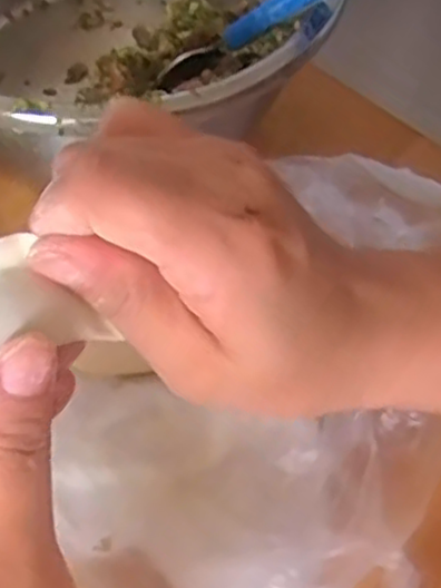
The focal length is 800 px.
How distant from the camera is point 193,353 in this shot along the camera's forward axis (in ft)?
0.711

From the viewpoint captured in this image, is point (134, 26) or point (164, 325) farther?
point (134, 26)

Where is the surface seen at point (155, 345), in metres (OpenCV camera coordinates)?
(-0.017, 0.013, 0.218)

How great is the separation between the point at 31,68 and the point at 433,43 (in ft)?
4.943

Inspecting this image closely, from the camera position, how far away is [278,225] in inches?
7.99

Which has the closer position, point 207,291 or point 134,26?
point 207,291

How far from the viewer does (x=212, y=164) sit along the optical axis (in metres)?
0.210

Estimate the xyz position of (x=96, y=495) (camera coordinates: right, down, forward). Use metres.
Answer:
(-0.044, 0.070, 0.296)

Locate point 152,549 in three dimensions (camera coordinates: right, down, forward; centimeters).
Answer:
(-2.4, 8.8, 29.2)

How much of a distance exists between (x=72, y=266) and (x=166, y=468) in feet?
0.415

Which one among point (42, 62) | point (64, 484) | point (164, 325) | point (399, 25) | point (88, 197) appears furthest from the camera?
point (399, 25)

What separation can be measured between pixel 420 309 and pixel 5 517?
129mm

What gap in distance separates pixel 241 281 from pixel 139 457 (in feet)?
0.429

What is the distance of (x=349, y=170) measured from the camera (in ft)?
1.172

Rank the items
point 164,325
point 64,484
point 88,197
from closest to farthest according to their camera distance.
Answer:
point 88,197 < point 164,325 < point 64,484

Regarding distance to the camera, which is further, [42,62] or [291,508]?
[42,62]

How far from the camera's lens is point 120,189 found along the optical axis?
0.191 meters

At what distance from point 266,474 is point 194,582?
4.6cm

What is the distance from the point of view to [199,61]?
0.375m

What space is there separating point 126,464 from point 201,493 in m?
0.029

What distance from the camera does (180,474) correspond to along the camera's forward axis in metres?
0.307

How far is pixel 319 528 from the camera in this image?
29.8 centimetres

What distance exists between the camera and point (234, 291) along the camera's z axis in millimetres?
198
